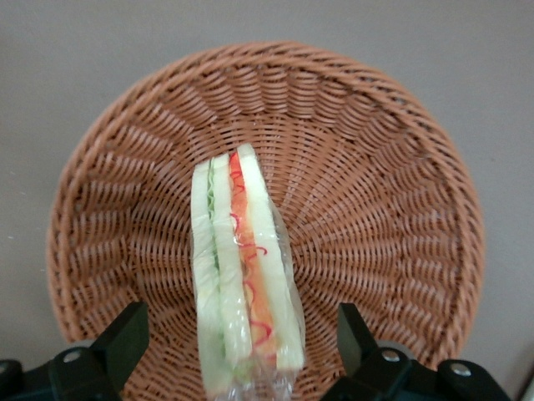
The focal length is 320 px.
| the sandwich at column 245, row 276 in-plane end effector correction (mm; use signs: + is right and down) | 0, -15 |
